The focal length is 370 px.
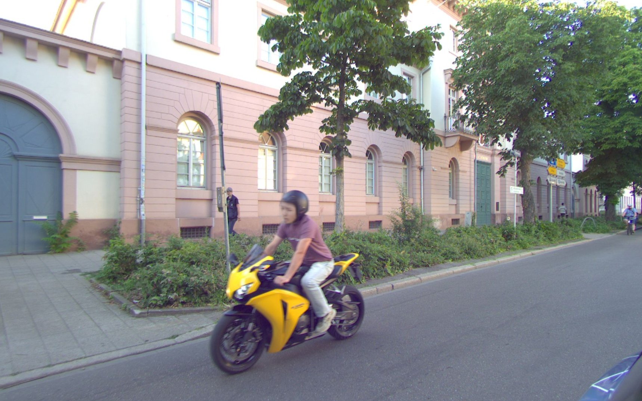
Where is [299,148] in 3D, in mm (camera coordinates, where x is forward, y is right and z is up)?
(14746, -849, 1995)

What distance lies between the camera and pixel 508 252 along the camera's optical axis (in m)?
12.2

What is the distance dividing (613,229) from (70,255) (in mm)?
30003

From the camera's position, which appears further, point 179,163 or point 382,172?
point 382,172

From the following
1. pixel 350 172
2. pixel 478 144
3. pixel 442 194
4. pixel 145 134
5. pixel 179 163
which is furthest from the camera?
pixel 478 144

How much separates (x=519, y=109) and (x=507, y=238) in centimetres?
499

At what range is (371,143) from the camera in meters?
18.3

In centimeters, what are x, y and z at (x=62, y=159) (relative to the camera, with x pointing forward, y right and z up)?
(951, -682, 105)

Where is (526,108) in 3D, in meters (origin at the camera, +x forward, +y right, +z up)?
(16.86, 9.13, 3.94)

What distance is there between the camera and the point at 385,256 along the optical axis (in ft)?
28.0

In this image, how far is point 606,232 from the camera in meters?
22.9

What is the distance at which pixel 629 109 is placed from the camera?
26.7m

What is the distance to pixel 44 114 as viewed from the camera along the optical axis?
9.46m

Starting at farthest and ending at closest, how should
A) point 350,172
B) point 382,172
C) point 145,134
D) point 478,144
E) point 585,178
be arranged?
point 585,178, point 478,144, point 382,172, point 350,172, point 145,134

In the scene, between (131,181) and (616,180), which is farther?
(616,180)

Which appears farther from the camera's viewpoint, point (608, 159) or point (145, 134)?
point (608, 159)

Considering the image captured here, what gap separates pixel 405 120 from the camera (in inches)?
319

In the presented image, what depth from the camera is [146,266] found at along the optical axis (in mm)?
7176

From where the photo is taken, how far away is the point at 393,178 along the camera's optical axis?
62.9ft

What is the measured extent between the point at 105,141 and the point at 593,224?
2780 centimetres

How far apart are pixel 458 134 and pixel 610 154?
15690 millimetres

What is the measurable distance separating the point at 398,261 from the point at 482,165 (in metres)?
20.6

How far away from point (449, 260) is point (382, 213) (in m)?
8.63
